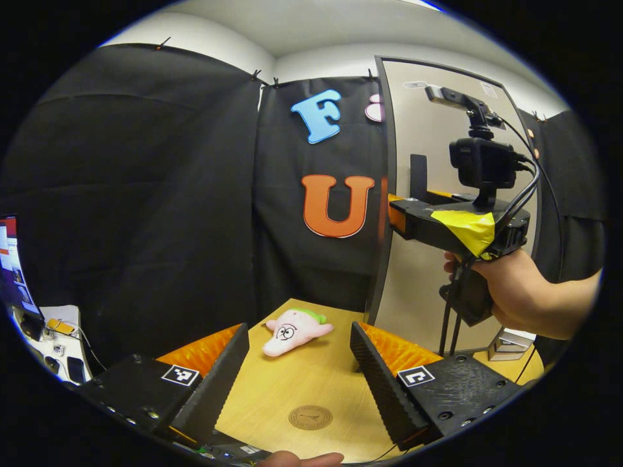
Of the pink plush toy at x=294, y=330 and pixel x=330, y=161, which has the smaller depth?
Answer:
The pink plush toy at x=294, y=330.
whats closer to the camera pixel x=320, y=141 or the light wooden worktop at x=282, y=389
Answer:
The light wooden worktop at x=282, y=389.
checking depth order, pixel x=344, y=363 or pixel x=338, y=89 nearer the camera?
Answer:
Pixel x=344, y=363.
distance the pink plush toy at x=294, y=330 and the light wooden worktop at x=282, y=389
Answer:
Around 0.198 m.
